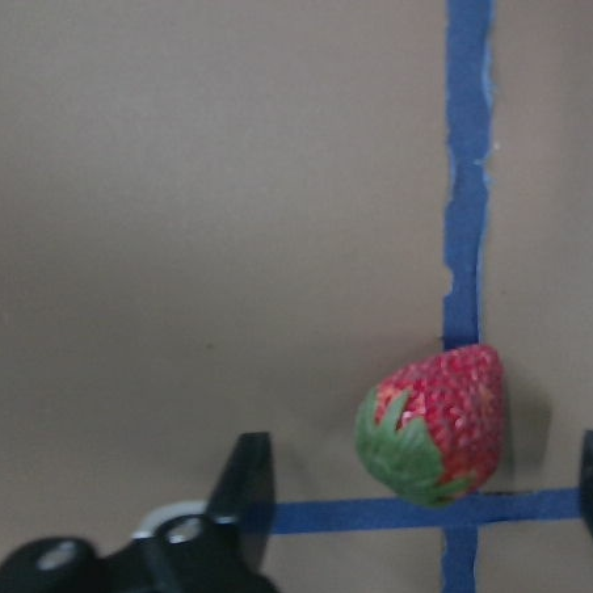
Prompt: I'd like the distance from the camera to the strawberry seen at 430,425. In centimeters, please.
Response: 13.0 cm

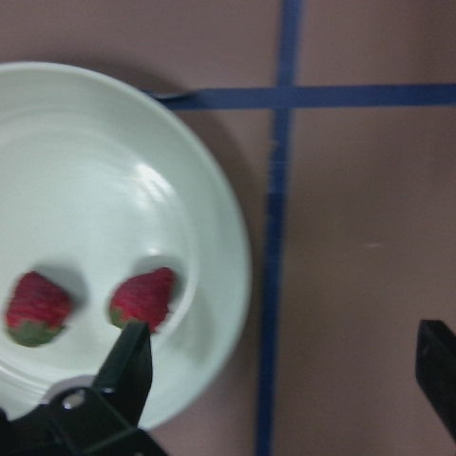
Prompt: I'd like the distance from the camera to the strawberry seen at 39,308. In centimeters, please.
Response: 21.2 cm

